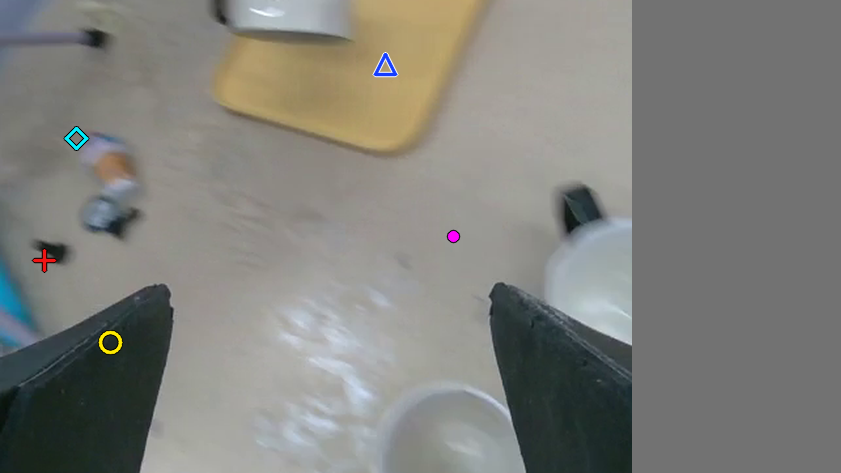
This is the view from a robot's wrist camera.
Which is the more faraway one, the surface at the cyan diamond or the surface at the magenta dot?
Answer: surface at the cyan diamond
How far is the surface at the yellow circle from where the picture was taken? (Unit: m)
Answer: 0.108
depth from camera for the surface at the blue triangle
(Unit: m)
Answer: 0.513
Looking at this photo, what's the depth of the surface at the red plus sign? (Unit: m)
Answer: 0.547
